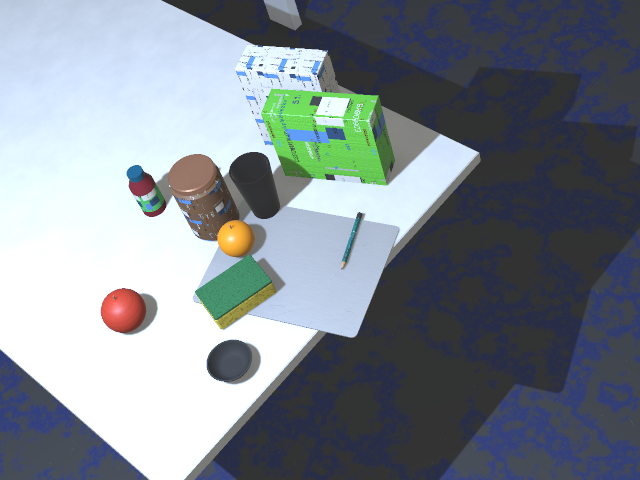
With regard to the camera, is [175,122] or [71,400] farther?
[175,122]

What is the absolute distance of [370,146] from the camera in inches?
66.95

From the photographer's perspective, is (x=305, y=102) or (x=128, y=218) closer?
(x=305, y=102)

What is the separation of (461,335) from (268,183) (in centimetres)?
79.5

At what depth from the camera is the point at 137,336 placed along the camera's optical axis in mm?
1708

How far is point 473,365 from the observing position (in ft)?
7.457

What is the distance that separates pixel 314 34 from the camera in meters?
3.043

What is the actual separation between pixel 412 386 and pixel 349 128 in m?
0.806

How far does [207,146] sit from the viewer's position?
76.18 inches

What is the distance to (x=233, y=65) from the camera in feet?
6.739

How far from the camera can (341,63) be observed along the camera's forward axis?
294.3 cm

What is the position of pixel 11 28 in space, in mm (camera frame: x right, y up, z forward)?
(-701, 480, 2295)

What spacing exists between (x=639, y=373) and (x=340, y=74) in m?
1.238

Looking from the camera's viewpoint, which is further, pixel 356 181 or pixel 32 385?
pixel 32 385

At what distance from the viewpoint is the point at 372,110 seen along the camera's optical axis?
165.9 centimetres

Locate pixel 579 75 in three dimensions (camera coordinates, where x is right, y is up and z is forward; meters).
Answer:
(0.696, 0.441, 2.710)

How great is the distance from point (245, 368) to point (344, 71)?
4.890 feet
